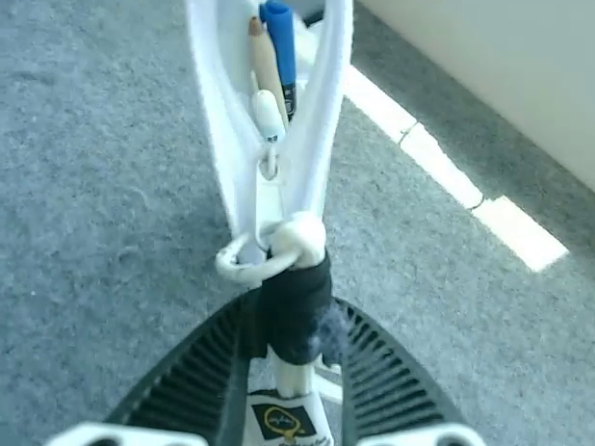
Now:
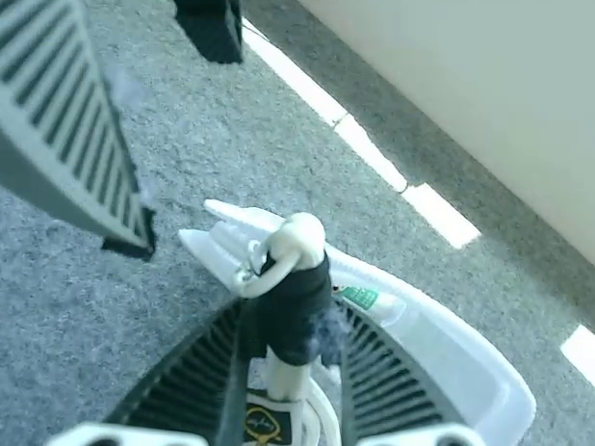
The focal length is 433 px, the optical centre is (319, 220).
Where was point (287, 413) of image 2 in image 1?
moved
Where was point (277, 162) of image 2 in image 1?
[342, 179]
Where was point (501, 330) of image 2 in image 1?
[592, 363]
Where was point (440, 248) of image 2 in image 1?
[520, 268]
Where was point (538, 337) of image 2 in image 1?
out of view
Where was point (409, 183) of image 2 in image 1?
[485, 196]
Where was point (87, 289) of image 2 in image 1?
[156, 316]
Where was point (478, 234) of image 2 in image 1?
[566, 252]
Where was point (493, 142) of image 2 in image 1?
[583, 147]
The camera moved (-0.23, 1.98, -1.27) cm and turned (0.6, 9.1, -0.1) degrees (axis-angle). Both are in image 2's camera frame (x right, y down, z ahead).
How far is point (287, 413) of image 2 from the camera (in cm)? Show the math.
Match in image 1: it moved, so can't triangulate
Estimated depth ~ 11.0 cm
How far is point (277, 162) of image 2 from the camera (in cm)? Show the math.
Match in image 1: (342, 179)
Lens distortion: small
Corrected for the turn = (342, 179) rotated by (-0.6, -9.1, 0.1) degrees = (273, 183)
Shift in y = 183 - 162 = 21 px
Pixels from centre = 183 - 220 = -37 px
Depth = (focal length * move down - pixels from centre * move ahead) / shift = (433 * 1.98 - (-37) * (-1.27)) / 21 = (857.34 - 46.99) / 21 = 810.35 / 21 = 38.6 cm
